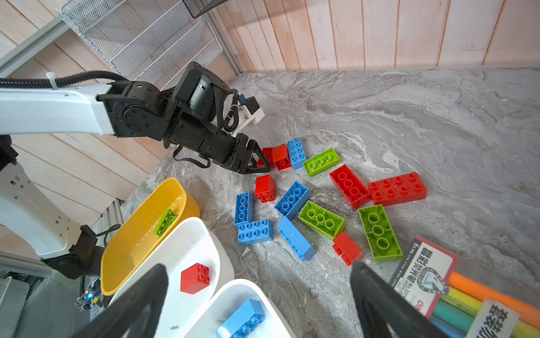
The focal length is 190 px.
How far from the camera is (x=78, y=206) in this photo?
27.06 inches

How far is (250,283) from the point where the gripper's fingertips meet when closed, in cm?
18.0

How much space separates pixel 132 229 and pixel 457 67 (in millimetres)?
791

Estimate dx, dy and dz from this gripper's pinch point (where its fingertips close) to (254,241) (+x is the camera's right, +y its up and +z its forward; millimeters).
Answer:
(-4, -79, 248)

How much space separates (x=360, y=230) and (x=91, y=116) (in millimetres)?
406

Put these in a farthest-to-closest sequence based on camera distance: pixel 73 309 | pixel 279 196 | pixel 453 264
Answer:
pixel 73 309 → pixel 279 196 → pixel 453 264

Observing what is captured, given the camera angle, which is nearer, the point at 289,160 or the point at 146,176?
the point at 289,160

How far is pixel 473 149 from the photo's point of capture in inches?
10.55

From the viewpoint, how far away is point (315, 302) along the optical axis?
0.26 m

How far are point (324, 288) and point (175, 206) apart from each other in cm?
41.9

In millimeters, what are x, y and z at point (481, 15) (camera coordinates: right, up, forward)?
(376, 234, 317)

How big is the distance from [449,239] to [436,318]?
8.9 centimetres

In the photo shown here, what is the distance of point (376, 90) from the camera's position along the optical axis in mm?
413

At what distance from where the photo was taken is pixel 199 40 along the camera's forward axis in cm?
70.8

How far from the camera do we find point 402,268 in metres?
0.22

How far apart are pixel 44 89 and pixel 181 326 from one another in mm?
393

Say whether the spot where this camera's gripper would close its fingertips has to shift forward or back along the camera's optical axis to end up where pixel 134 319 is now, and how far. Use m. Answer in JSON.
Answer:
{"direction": "back", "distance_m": 0.025}

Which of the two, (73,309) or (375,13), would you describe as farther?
(73,309)

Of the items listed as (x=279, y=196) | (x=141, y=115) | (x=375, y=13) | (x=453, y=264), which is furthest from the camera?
(x=375, y=13)

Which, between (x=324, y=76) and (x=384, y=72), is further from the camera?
(x=324, y=76)

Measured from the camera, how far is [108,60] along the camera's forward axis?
566mm

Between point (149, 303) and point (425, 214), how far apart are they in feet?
1.06

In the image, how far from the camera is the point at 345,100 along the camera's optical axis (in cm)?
44.2

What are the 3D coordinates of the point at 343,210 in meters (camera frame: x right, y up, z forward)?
(0.140, -0.069, 0.307)

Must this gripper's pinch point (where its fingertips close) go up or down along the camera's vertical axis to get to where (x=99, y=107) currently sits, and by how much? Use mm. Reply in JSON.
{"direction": "up", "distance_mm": 122}

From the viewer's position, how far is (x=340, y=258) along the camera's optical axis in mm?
273

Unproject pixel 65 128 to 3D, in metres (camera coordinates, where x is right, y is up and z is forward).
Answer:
(-0.263, 0.047, 0.259)
